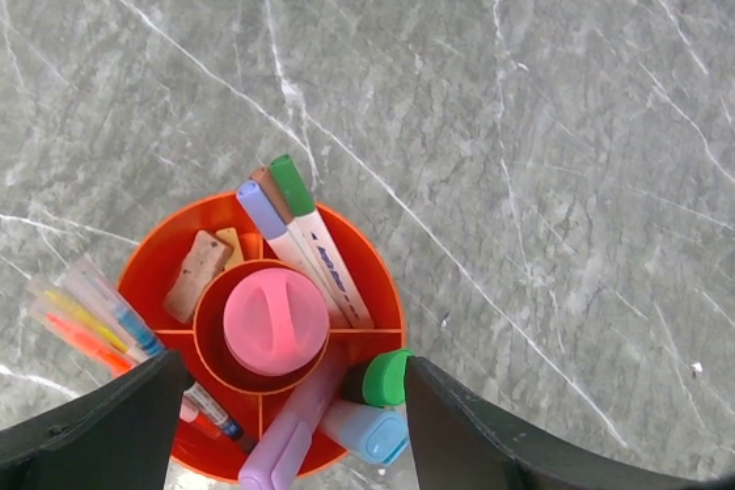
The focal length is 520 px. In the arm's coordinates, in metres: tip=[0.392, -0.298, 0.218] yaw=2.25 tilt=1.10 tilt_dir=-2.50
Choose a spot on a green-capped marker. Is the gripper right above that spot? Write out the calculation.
Green-capped marker: at (372, 383)
Where the gripper would land: (289, 383)
Gap right in the picture ≈ 0.038 m
Gap up in the picture ≈ 0.001 m
Picture right, in the arm's axes = (cos(yaw), sin(yaw)) = (cos(2.25), sin(2.25)) = (-0.628, 0.778)
Picture up, in the arm's axes = (-sin(yaw), cos(yaw)) = (-0.778, -0.628)
Move = gap right * picture right + gap up * picture up = 0.038 * (-0.628, 0.778) + 0.001 * (-0.778, -0.628) = (-0.025, 0.029) m
Goal = tip + move = (0.392, -0.298) + (-0.025, 0.029) = (0.367, -0.269) m
Length of the move = sqrt((-0.025)^2 + 0.029^2) = 0.038 m
Lined up (within 0.02 m)? 0.038 >= 0.02, so no
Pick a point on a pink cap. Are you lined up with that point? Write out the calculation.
Pink cap: at (277, 321)
Where the gripper would land: (289, 383)
Gap right in the picture ≈ -0.005 m
Gap up in the picture ≈ 0.021 m
Picture right, in the arm's axes = (cos(yaw), sin(yaw)) = (cos(2.25), sin(2.25)) = (-0.628, 0.778)
Picture up, in the arm's axes = (-sin(yaw), cos(yaw)) = (-0.778, -0.628)
Move = gap right * picture right + gap up * picture up = -0.005 * (-0.628, 0.778) + 0.021 * (-0.778, -0.628) = (-0.013, -0.017) m
Goal = tip + move = (0.392, -0.298) + (-0.013, -0.017) = (0.379, -0.315) m
Length of the move = sqrt((-0.013)^2 + (-0.017)^2) = 0.021 m
Lined up (within 0.02 m)? 0.021 >= 0.02, so no
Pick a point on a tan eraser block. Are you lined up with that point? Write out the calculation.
Tan eraser block: at (203, 262)
Where the gripper would land: (289, 383)
Gap right in the picture ≈ -0.050 m
Gap up in the picture ≈ 0.072 m
Picture right, in the arm's axes = (cos(yaw), sin(yaw)) = (cos(2.25), sin(2.25)) = (-0.628, 0.778)
Picture up, in the arm's axes = (-sin(yaw), cos(yaw)) = (-0.778, -0.628)
Move = gap right * picture right + gap up * picture up = -0.050 * (-0.628, 0.778) + 0.072 * (-0.778, -0.628) = (-0.025, -0.084) m
Goal = tip + move = (0.392, -0.298) + (-0.025, -0.084) = (0.367, -0.382) m
Length of the move = sqrt((-0.025)^2 + (-0.084)^2) = 0.088 m
Lined up (within 0.02 m)? 0.088 >= 0.02, so no
